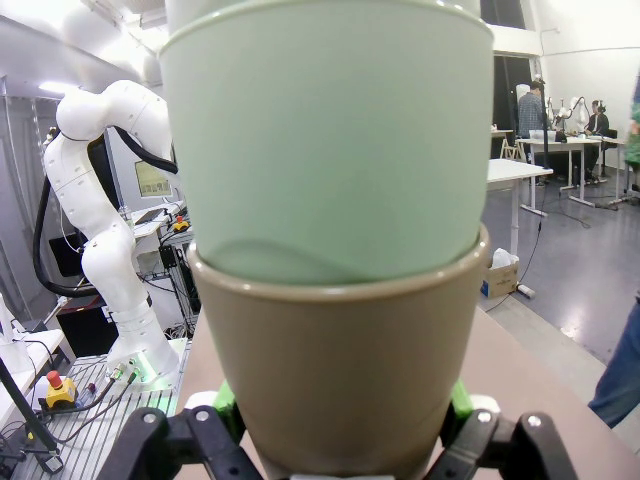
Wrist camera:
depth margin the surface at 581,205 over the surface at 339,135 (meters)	3.669
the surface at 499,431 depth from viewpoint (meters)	0.085
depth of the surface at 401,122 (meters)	0.056
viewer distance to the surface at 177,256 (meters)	2.321
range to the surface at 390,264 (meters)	0.065
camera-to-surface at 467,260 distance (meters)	0.071
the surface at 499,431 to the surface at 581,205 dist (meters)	4.944
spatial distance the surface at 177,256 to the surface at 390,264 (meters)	2.465
